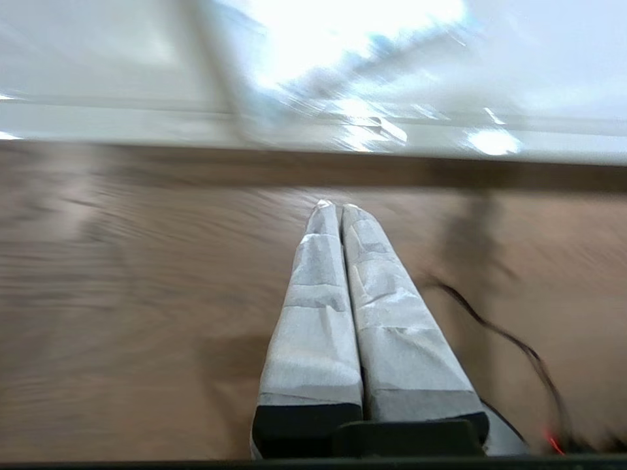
The camera's distance to the spot at pixel (455,276) is greater than its distance to the spot at pixel (509,26) by 694 millimetres.
The spot at pixel (407,72) has a depth from the camera of 238 millimetres.
The distance from the camera to the spot at pixel (497,106) is 253 millimetres.
The 3D distance between the spot at pixel (16,315) and the spot at pixel (407,72) comes to 837 millimetres.
For the spot at pixel (16,315) versus the spot at pixel (475,318), the deeper object is the spot at pixel (475,318).
